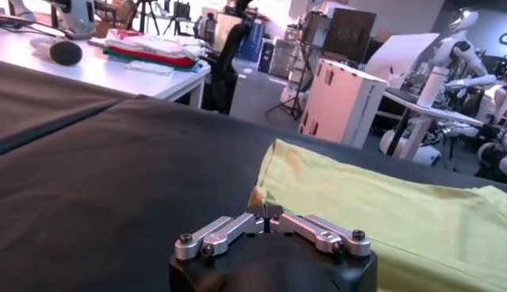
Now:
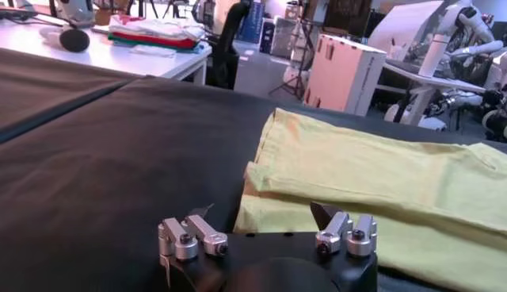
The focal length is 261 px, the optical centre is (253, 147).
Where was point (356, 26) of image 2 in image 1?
[355, 53]
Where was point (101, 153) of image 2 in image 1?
[71, 192]
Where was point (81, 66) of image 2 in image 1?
[70, 81]
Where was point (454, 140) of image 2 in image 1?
[462, 181]
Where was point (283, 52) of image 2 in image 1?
[281, 72]
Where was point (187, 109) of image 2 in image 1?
[179, 137]
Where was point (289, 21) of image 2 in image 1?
[288, 42]
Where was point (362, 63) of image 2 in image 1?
[362, 90]
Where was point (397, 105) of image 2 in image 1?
[392, 131]
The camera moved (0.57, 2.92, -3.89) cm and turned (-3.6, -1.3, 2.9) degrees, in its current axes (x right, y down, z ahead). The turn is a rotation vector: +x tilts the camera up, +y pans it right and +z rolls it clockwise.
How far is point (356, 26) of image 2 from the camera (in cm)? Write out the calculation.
Same point in image 1: (355, 53)
Lens distortion: small
Without the rotation = (355, 53) rotated by (3.6, 1.3, -2.9) degrees = (359, 28)
Parallax in x = 359 - 356 = 3 px, too small to triangulate
Depth by eye ≈ 191.6 cm
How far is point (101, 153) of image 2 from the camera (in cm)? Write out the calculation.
Same point in image 1: (71, 192)
Lens distortion: small
Without the rotation = (71, 192) rotated by (3.6, 1.3, -2.9) degrees = (83, 183)
Parallax in y = 183 - 153 = 30 px
Pixels from centre = 183 - 147 = 36 px
Depth = (focal length * move down - pixels from centre * move ahead) / parallax = (261 * 2.92 - 36 * (-3.89)) / 30 = (762.12 - (-140.04)) / 30 = 902.16 / 30 = 30.1 cm
